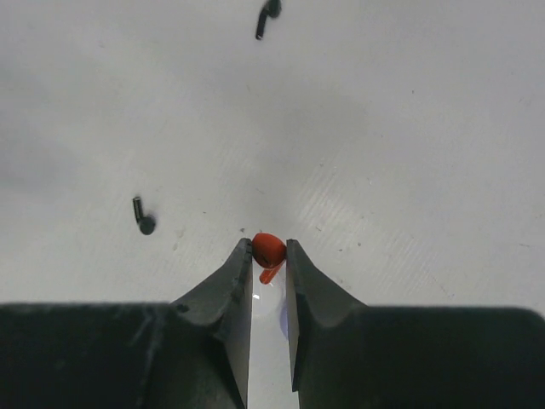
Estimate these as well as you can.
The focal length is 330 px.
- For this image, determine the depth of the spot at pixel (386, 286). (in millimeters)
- Approximately 292 millimetres.
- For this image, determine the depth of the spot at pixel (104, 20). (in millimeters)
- Approximately 257 millimetres.
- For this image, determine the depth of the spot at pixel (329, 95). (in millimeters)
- Approximately 266 millimetres.
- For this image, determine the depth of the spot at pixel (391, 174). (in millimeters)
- Approximately 276 millimetres.
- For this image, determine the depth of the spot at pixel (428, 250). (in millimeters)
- Approximately 287 millimetres.
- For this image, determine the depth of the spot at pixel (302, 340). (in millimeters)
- Approximately 64 millimetres.
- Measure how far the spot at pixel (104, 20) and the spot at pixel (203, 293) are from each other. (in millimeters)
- They're about 266 millimetres apart.
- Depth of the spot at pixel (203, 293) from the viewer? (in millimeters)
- Maybe 86 millimetres.
